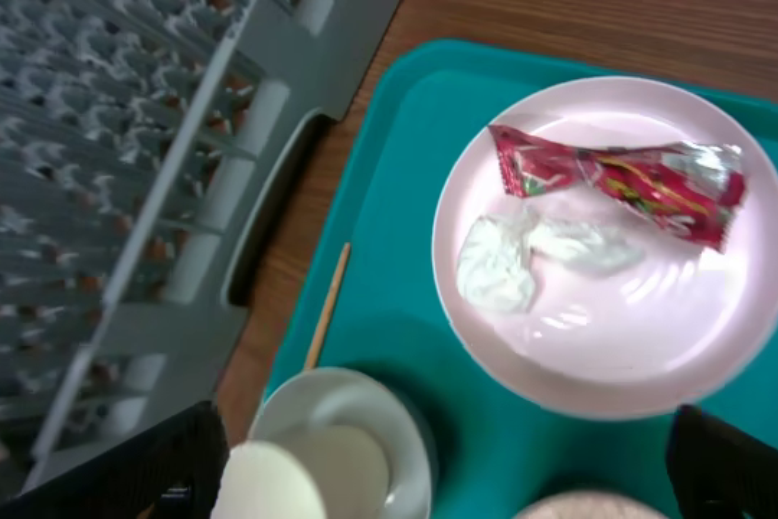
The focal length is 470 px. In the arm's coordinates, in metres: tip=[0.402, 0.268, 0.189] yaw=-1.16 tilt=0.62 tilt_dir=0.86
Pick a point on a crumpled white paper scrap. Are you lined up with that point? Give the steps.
Crumpled white paper scrap: at (523, 258)
Where the gripper would land, going straight down: (540, 355)
Gap right in the picture ≈ -0.008 m
Gap up in the picture ≈ 0.055 m
Picture right, in the arm's axes = (cos(yaw), sin(yaw)) = (cos(-1.16), sin(-1.16)) = (0.399, -0.917)
Picture up, in the arm's axes = (-sin(yaw), cos(yaw)) = (0.917, 0.399)
Move = gap right × picture right + gap up × picture up = -0.008 × (0.399, -0.917) + 0.055 × (0.917, 0.399) = (0.047, 0.029) m
New position = tip + move = (0.402, 0.268) + (0.047, 0.029) = (0.449, 0.297) m
Length of the move = √(0.047² + 0.029²) = 0.055 m
Lined up (within 0.02 m)? 0.055 ≥ 0.02, so no
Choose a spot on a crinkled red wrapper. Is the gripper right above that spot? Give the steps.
Crinkled red wrapper: at (620, 172)
Where the gripper would land, going straight down: (540, 355)
Gap right in the picture ≈ 0.045 m
Gap up in the picture ≈ 0.095 m
Picture right, in the arm's axes = (cos(yaw), sin(yaw)) = (cos(-1.16), sin(-1.16)) = (0.399, -0.917)
Picture up, in the arm's axes = (-sin(yaw), cos(yaw)) = (0.917, 0.399)
Move = gap right × picture right + gap up × picture up = 0.045 × (0.399, -0.917) + 0.095 × (0.917, 0.399) = (0.105, -0.003) m
New position = tip + move = (0.402, 0.268) + (0.105, -0.003) = (0.507, 0.265) m
Length of the move = √(0.105² + (-0.003)²) = 0.105 m
Lined up (within 0.02 m)? 0.105 ≥ 0.02, so no
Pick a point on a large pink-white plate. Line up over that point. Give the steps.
Large pink-white plate: at (664, 332)
Where the gripper would land, going straight down: (540, 355)
Gap right in the picture ≈ 0.066 m
Gap up in the picture ≈ 0.014 m
Picture right, in the arm's axes = (cos(yaw), sin(yaw)) = (cos(-1.16), sin(-1.16)) = (0.399, -0.917)
Picture up, in the arm's axes = (-sin(yaw), cos(yaw)) = (0.917, 0.399)
Move = gap right × picture right + gap up × picture up = 0.066 × (0.399, -0.917) + 0.014 × (0.917, 0.399) = (0.039, -0.055) m
New position = tip + move = (0.402, 0.268) + (0.039, -0.055) = (0.441, 0.213) m
Length of the move = √(0.039² + (-0.055)²) = 0.067 m
Lined up before the move (within 0.02 m)? 0.067 ≥ 0.02, so no
